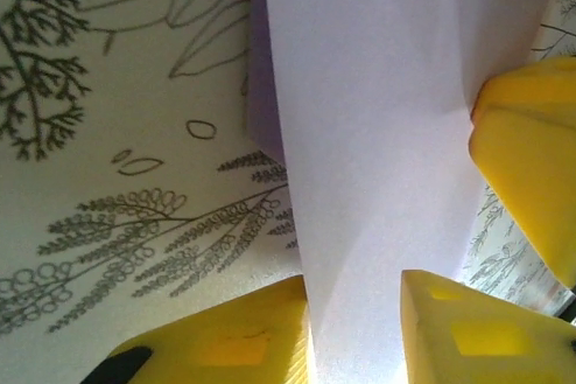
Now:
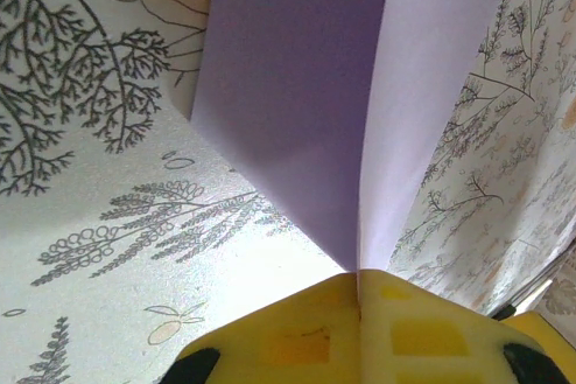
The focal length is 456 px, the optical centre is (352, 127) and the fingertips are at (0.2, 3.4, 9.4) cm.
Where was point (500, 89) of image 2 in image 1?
[555, 36]
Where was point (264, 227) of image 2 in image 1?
[281, 237]
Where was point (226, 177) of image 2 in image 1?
[214, 179]
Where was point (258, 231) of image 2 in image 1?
[275, 244]
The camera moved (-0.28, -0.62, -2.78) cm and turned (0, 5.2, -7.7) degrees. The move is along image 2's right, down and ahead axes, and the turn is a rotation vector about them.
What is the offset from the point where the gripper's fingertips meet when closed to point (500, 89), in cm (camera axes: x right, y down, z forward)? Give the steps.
Same point in image 1: (555, 36)
Lens distortion: small
Without the rotation = (555, 36) rotated by (0, -5.2, 7.7) degrees = (517, 64)
Parallax in y = 64 - 89 = -25 px
Pixels from centre = 64 - 127 = -63 px
Depth = (focal length × move down - pixels from centre × move ahead) / parallax = (456 × (-0.62) - (-63) × (-2.78)) / (-25) = (-282.72 - 175.14) / (-25) = -457.86 / (-25) = 18.3 cm
Right of the camera = (x - centre x) × depth / focal length = (500 - 352) × 18.3 / 456 = 5.9 cm
Down from the camera = (y - centre y) × depth / focal length = (89 - 127) × 18.3 / 456 = -1.5 cm
Offset = (right, down, depth) - fingertips = (5.9, -1.5, 18.3) - (0.2, 3.4, 9.4) = (5.7, -4.9, 8.9) cm
Would closing now pinch that exact spot? no
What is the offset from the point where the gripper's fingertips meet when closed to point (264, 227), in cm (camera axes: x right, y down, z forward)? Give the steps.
Same point in image 1: (281, 237)
Lens distortion: small
Without the rotation = (281, 237) rotated by (0, -5.2, 7.7) degrees = (223, 226)
Parallax in x = 223 - 264 = -41 px
Pixels from centre = 223 - 352 = -129 px
Depth = (focal length × move right - pixels from centre × move ahead) / parallax = (456 × (-0.28) - (-129) × (-2.78)) / (-41) = (-127.68 - 358.62) / (-41) = -486.3 / (-41) = 11.9 cm
Right of the camera = (x - centre x) × depth / focal length = (264 - 352) × 11.9 / 456 = -2.3 cm
Down from the camera = (y - centre y) × depth / focal length = (227 - 127) × 11.9 / 456 = 2.6 cm
Offset = (right, down, depth) - fingertips = (-2.3, 2.6, 11.9) - (0.2, 3.4, 9.4) = (-2.5, -0.8, 2.5) cm
Would closing now pinch that exact spot? no
